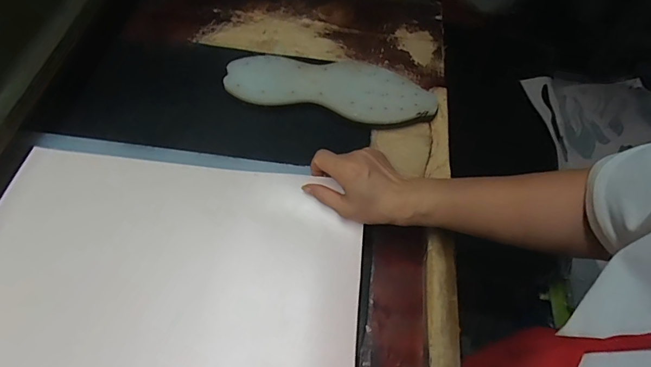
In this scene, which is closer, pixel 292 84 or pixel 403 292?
pixel 403 292

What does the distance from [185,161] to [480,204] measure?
0.332m

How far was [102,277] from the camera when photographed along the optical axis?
0.450 m

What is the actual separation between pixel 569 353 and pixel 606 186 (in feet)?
0.475

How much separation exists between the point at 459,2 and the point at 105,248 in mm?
1624

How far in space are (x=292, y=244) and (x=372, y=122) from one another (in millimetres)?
201

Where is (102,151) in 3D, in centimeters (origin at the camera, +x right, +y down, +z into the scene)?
(-26.2, -3.7, 47.2)

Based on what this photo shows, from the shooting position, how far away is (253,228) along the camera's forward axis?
1.508ft

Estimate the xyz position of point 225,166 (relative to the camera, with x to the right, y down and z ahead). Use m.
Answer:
(-0.118, -0.020, 0.478)

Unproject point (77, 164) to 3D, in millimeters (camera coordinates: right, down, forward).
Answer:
(-286, -22, 463)

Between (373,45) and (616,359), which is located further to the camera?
(373,45)

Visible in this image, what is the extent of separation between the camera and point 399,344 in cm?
42.0

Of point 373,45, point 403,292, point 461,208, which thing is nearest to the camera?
point 461,208

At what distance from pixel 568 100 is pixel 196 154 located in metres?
1.277

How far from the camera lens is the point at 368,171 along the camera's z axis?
1.352 feet

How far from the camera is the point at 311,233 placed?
1.470ft

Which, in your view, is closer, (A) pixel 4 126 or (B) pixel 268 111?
(A) pixel 4 126

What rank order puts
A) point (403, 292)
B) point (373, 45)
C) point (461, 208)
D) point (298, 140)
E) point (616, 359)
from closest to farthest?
point (616, 359)
point (461, 208)
point (403, 292)
point (298, 140)
point (373, 45)

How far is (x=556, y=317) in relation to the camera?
111.8 cm

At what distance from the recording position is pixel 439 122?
561 mm

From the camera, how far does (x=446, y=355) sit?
396mm

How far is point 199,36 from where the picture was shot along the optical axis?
625 mm

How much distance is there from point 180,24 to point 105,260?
37.9 centimetres
